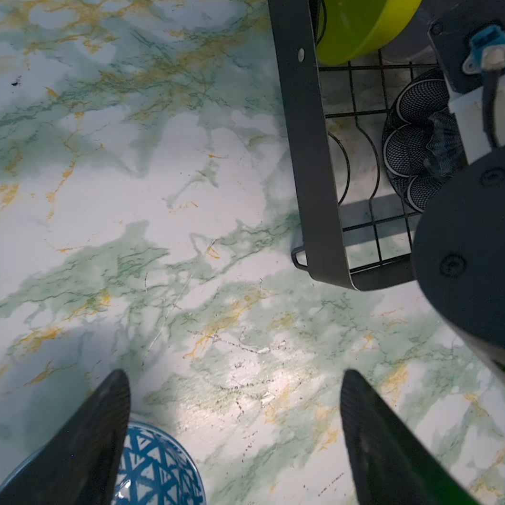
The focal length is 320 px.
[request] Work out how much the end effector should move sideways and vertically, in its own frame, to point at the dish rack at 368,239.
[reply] right: 0.132 meters / down: 0.075 meters
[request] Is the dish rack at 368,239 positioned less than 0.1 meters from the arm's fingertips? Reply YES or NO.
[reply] NO
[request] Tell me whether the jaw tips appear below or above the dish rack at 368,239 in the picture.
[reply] below
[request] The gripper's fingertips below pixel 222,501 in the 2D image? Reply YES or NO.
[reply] NO
